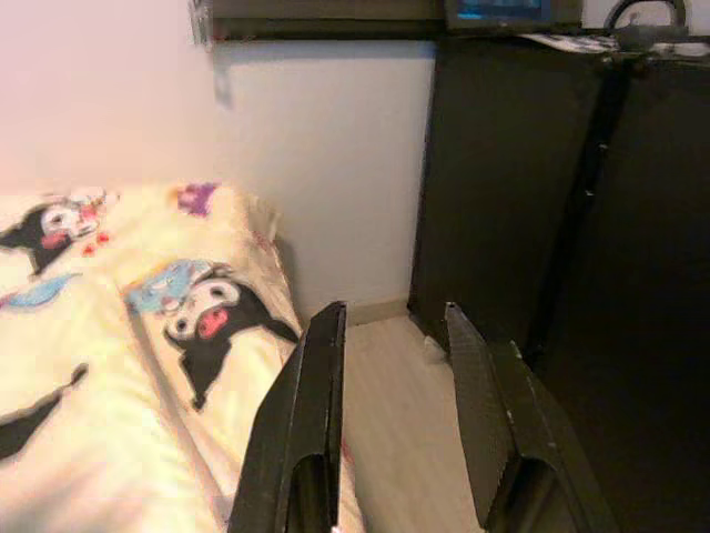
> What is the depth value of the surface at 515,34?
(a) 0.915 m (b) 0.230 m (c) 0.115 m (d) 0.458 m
(a) 0.915 m
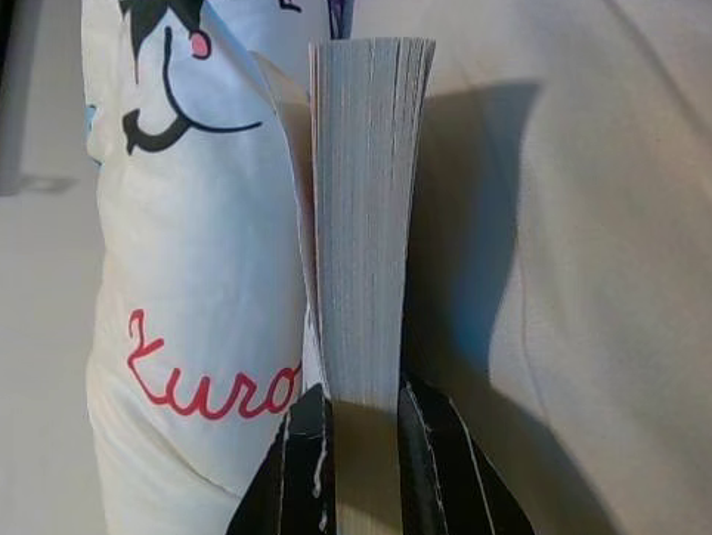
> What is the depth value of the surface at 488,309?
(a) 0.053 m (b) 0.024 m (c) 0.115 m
(c) 0.115 m
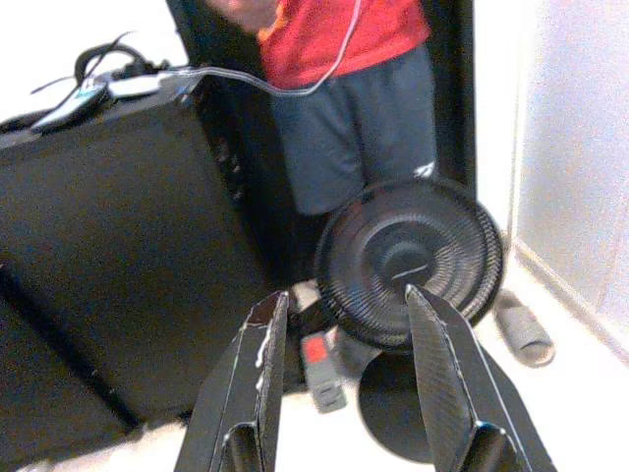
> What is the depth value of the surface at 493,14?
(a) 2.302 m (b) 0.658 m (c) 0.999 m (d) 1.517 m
(c) 0.999 m
